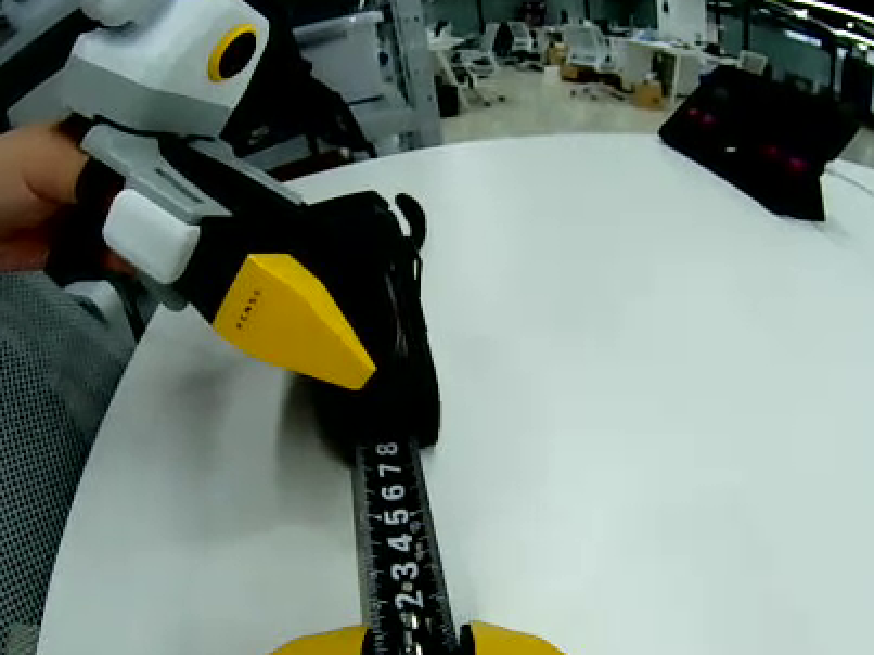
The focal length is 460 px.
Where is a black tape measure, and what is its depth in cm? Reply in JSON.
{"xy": [408, 621], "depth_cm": 11.2}
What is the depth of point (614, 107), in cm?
282.0
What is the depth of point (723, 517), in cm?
13.9
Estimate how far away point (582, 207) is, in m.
0.32
